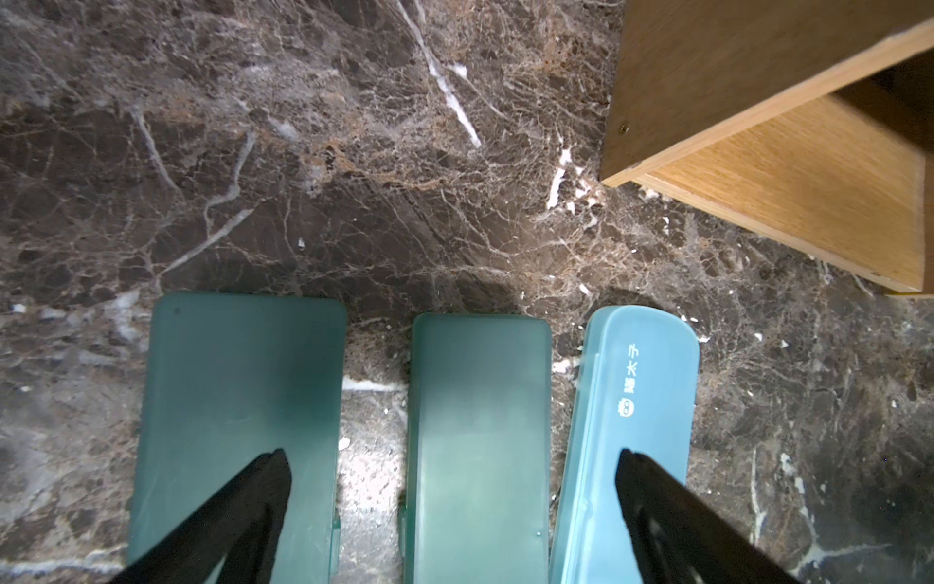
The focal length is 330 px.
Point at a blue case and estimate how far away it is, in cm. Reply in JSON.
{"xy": [637, 384], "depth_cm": 18.6}
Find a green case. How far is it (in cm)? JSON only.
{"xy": [244, 370], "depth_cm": 12.6}
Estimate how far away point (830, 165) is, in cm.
24.4
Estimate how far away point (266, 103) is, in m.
0.159
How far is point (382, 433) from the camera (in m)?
0.165
